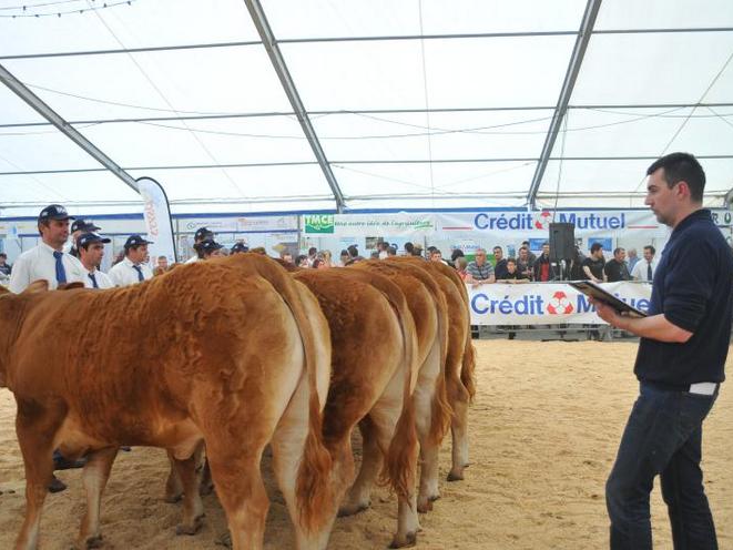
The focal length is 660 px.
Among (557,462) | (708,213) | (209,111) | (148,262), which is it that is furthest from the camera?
(209,111)

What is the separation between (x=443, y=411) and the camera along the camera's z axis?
186 inches

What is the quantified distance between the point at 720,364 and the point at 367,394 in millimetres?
1825

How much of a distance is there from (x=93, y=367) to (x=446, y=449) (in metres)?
3.96

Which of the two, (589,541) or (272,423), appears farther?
(589,541)

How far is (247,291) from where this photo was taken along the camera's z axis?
3194mm

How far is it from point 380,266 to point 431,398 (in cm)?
115

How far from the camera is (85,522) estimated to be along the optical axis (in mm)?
4111

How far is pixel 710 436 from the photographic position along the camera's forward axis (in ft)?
21.3

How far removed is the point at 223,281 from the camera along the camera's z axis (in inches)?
128

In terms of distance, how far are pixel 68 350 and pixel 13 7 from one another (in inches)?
412

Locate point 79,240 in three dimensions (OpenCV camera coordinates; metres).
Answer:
(-2.75, -0.33, 6.32)

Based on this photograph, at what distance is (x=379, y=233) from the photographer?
15.6 m

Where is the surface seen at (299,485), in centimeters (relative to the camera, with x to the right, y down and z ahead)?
(-34, 106, 335)

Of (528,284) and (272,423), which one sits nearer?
(272,423)

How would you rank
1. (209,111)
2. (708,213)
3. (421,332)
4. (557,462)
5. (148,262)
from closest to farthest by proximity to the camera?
1. (708,213)
2. (421,332)
3. (557,462)
4. (148,262)
5. (209,111)

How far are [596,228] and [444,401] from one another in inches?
460

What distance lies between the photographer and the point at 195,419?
3.17 meters

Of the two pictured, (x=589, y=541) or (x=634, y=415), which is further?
(x=589, y=541)

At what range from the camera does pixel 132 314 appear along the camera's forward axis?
3.37 metres

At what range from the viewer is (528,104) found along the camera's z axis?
46.2ft

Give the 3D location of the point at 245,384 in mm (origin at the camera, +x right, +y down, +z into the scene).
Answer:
(-556, 502, 3039)

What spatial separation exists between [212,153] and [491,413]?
10940 millimetres
